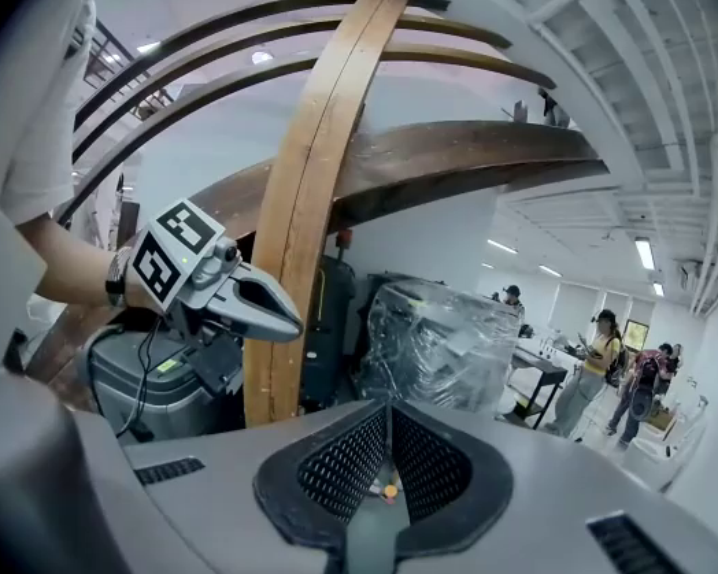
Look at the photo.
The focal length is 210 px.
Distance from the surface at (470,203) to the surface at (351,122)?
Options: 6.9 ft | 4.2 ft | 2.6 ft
6.9 ft
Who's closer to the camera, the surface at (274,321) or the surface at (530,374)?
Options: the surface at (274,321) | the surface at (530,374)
the surface at (274,321)
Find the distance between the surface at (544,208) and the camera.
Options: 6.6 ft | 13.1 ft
6.6 ft
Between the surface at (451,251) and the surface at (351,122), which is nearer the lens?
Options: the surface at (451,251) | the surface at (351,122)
the surface at (351,122)
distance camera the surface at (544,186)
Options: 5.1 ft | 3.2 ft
5.1 ft
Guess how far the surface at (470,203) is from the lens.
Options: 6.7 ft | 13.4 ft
6.7 ft
